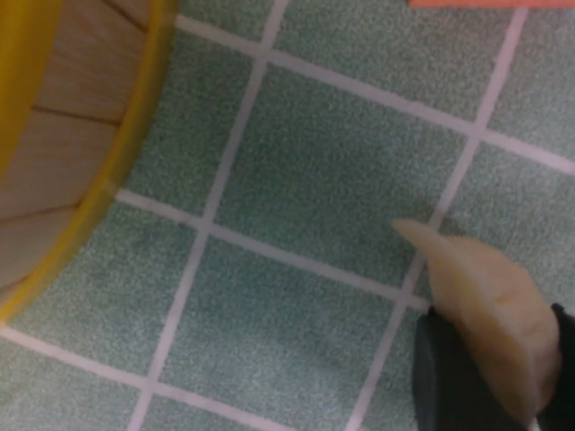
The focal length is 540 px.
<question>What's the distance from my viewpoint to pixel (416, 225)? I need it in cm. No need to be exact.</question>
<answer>12</answer>
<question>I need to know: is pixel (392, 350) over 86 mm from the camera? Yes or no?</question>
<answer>yes</answer>
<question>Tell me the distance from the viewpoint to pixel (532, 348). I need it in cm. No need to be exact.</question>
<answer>10</answer>
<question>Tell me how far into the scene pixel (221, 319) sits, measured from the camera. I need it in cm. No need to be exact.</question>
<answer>12</answer>
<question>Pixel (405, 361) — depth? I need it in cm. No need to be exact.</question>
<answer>13</answer>
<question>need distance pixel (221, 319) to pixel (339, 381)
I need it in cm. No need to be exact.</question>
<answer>3</answer>
